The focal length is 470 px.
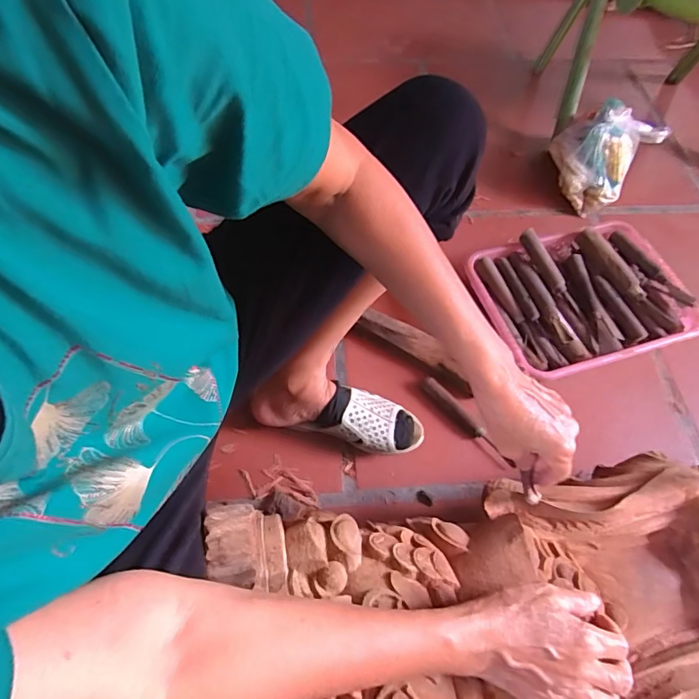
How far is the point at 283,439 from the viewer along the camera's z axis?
66.8 centimetres

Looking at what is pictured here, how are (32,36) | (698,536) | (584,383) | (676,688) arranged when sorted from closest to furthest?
(32,36), (676,688), (698,536), (584,383)

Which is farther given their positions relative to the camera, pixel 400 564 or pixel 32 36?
pixel 400 564

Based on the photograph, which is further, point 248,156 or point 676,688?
point 676,688

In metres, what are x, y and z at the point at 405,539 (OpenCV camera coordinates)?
(0.055, 0.186, 0.463)

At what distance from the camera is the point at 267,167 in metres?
0.252

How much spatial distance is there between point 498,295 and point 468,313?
1.172 ft

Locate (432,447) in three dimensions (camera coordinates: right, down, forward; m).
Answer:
(0.120, 0.141, 0.680)

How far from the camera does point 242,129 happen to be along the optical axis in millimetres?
215

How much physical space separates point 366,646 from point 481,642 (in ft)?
0.306

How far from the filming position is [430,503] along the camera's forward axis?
2.068ft

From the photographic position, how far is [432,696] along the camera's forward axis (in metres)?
0.366

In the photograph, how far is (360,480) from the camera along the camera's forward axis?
657 mm

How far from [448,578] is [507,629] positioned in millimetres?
76

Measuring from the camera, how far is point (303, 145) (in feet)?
0.858

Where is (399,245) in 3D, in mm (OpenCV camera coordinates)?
(40, -83, 373)

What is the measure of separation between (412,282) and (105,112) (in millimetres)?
271

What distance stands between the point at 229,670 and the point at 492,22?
1.445 meters

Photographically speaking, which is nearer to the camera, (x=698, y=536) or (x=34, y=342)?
(x=34, y=342)

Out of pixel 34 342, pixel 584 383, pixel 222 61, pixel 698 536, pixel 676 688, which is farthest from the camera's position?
pixel 584 383

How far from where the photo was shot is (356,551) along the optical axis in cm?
42.9

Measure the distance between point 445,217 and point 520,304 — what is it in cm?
32.2

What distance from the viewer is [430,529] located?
48.3cm
